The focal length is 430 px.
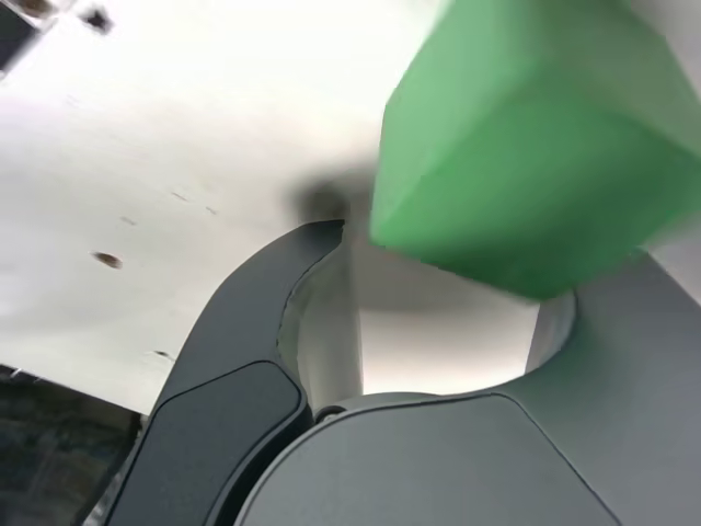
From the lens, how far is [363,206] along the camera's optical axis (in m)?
0.126

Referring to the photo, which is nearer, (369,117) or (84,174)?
(369,117)

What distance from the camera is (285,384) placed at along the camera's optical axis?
71 mm

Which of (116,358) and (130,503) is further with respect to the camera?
(116,358)

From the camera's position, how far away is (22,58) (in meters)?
0.099

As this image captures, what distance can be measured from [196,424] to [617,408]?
0.062 meters

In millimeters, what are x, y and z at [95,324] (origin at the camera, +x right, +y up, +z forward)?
(-136, -33, 230)

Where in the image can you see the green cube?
(526, 143)

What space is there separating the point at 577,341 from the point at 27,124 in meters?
0.143

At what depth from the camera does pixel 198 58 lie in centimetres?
9.3

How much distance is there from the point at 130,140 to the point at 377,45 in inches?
2.86

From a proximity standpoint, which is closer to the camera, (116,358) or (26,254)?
(26,254)

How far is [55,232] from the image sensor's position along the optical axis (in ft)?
0.522

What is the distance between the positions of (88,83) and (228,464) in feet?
0.312

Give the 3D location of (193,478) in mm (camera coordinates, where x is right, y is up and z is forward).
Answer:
(-22, -31, 61)

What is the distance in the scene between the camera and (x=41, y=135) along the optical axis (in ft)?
0.390

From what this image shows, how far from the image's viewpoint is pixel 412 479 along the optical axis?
53 mm

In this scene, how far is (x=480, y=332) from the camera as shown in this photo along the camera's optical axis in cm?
18.2
